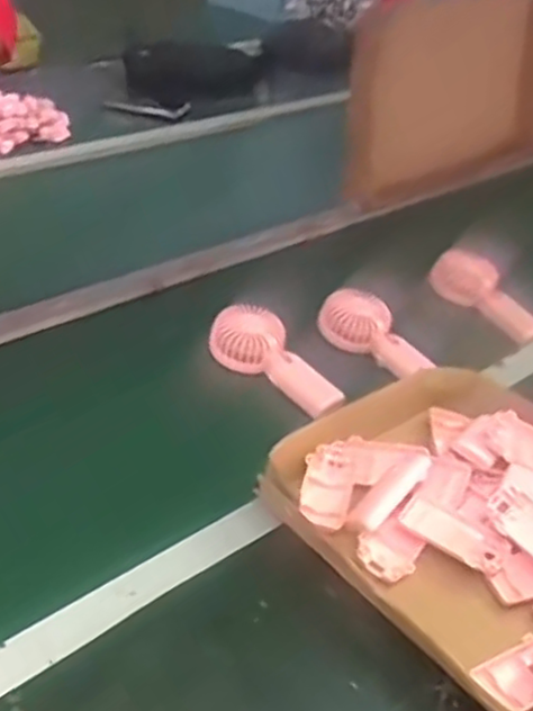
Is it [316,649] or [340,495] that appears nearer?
[316,649]

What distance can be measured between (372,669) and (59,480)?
53.9 centimetres

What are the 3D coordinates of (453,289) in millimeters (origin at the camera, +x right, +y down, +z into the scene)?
(270, -93, 1173)

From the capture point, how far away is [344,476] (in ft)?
2.466

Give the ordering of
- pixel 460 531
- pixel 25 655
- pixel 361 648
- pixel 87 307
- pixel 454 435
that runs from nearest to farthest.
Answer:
pixel 25 655 → pixel 361 648 → pixel 460 531 → pixel 454 435 → pixel 87 307

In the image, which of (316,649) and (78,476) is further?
(78,476)

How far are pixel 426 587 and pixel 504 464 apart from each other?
176mm

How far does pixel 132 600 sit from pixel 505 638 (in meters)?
0.313

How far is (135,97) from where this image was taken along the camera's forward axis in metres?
1.709

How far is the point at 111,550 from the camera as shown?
102.5 centimetres

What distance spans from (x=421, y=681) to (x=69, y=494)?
558 millimetres

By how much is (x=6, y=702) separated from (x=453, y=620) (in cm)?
36.1

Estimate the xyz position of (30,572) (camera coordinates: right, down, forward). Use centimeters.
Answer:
(-30.8, 28.4, 99.1)

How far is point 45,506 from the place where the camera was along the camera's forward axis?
1.001 meters

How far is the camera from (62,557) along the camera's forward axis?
100.3 cm

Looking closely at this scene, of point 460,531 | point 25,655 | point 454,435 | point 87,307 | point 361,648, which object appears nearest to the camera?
point 25,655

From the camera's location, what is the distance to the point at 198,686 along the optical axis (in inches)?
22.11

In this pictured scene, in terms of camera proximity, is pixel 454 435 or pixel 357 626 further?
pixel 454 435

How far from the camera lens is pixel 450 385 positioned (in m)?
0.854

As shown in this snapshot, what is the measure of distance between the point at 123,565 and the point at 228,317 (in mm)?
372

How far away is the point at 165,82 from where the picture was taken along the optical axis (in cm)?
168.6

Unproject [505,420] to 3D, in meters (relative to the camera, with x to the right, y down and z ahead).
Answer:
(0.237, 0.066, 0.798)

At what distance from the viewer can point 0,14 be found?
1540 mm
